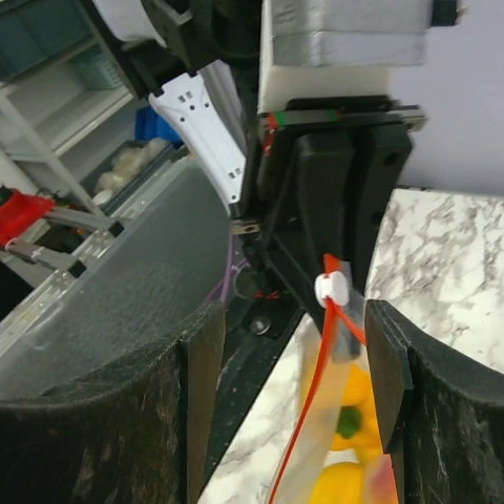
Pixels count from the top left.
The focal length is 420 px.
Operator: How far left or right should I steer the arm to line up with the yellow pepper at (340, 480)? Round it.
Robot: Right 3 cm
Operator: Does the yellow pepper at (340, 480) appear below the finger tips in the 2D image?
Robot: Yes
